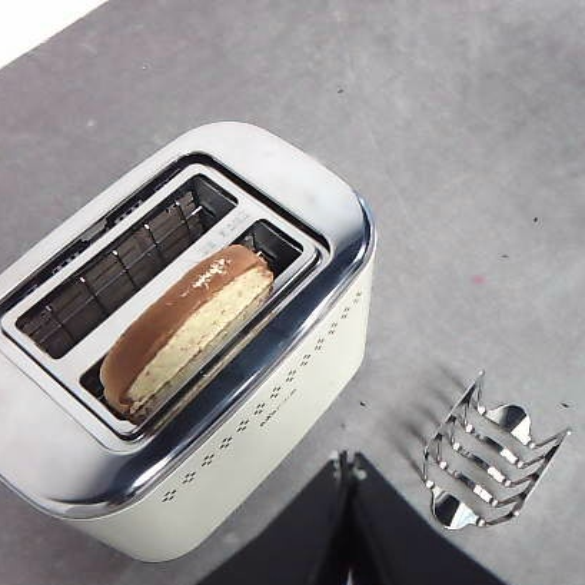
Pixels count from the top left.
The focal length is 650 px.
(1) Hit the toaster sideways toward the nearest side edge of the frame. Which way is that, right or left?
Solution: Left.
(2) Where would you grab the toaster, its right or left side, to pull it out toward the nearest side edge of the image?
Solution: Left.
